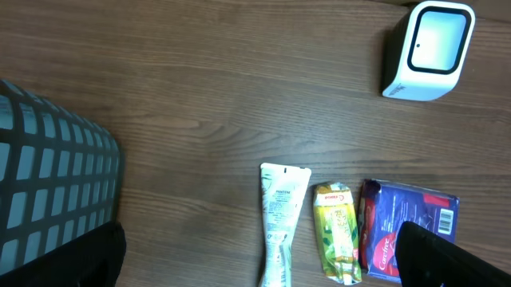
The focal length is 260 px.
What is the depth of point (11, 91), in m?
0.205
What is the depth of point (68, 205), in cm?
25.9
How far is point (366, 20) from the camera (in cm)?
43.6
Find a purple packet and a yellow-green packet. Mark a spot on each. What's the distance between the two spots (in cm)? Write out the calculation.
Purple packet: at (396, 203), depth ~ 35.1 cm
Yellow-green packet: at (334, 210), depth ~ 36.5 cm
Difference in the image plane ~ 8.2 cm
Depth difference = 36.5 - 35.1 = 1.4 cm
Straight-line distance = sqrt(difference in the image plane**2 + depth difference**2) = sqrt(8.2**2 + 1.4**2) = 8.3 cm
